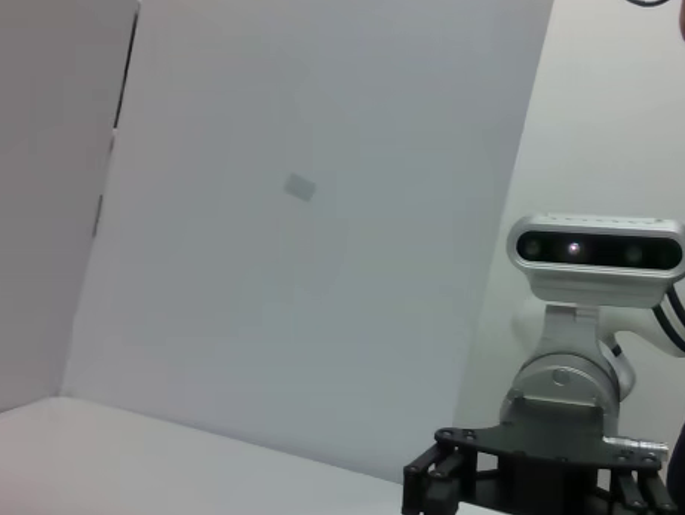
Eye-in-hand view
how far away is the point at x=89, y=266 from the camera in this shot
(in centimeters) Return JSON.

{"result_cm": 94}

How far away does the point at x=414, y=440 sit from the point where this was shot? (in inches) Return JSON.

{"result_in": 35}

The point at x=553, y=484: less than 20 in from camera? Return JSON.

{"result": true}

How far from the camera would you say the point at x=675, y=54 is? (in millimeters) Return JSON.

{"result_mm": 1508}

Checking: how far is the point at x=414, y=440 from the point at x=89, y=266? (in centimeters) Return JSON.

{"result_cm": 38}

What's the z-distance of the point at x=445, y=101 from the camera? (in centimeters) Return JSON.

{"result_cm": 88}

